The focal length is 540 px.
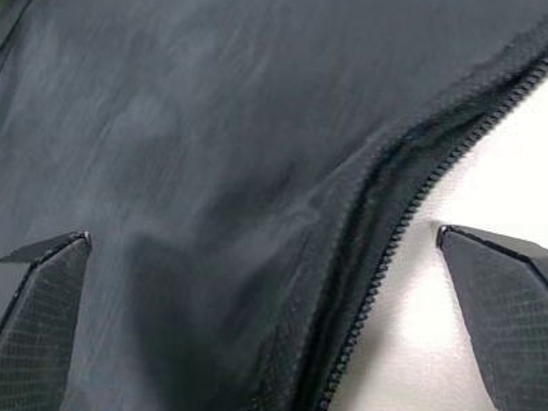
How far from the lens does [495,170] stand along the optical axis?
109 millimetres

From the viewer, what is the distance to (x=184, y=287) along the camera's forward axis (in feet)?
0.363

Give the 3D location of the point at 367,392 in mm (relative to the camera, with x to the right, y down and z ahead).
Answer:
(17, 34, 102)

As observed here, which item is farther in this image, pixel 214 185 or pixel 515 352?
pixel 214 185

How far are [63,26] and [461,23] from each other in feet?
0.356

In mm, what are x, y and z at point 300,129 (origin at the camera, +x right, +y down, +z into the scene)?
(5, -16, 117)

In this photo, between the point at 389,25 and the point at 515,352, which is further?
the point at 389,25

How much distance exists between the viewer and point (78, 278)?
0.303ft

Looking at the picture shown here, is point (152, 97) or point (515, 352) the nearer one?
point (515, 352)

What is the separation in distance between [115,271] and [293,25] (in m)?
0.069

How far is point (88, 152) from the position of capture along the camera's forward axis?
13.7cm

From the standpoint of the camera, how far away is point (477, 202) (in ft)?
0.354

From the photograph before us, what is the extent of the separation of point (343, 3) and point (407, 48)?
19mm

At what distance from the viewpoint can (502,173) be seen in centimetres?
10.9

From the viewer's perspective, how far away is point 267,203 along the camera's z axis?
11.4cm

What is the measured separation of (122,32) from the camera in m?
0.146

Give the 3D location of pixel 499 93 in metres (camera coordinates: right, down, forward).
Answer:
(0.044, -0.022, 0.113)

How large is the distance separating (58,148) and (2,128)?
2.2 centimetres

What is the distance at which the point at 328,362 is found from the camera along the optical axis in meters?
0.100

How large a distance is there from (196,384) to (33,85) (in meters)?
0.099

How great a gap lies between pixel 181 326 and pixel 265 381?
0.065 feet
